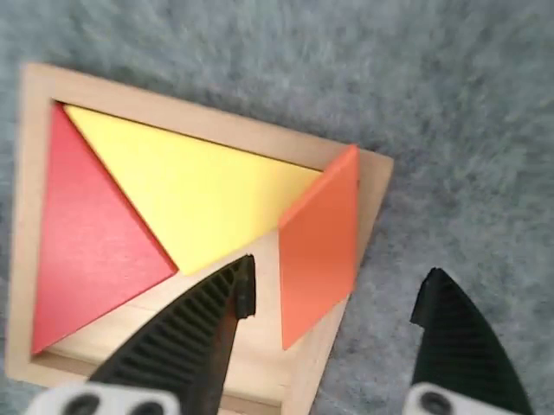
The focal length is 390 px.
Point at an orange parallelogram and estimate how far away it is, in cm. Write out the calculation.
Location: (320, 246)
Endpoints: (280, 246), (356, 248)
Span in pixels = sqrt((356 - 280)**2 + (248 - 246)**2) = 76 px
Physical span ~ 2.2 cm
Depth = focal length * physical span / span in pixels = 390 * 2.2 / 76 = 11.3 cm
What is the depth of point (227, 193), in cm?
13.3
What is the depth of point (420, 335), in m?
0.158
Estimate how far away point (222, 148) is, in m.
0.129
